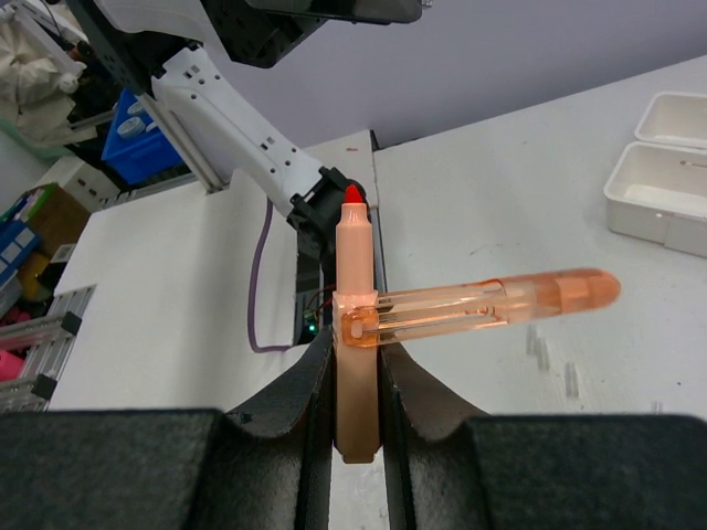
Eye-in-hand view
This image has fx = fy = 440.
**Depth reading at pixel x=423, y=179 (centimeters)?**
roughly 65.8 cm

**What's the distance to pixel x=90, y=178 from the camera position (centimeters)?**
roughly 244.0 cm

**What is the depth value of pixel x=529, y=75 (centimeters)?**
roughly 68.9 cm

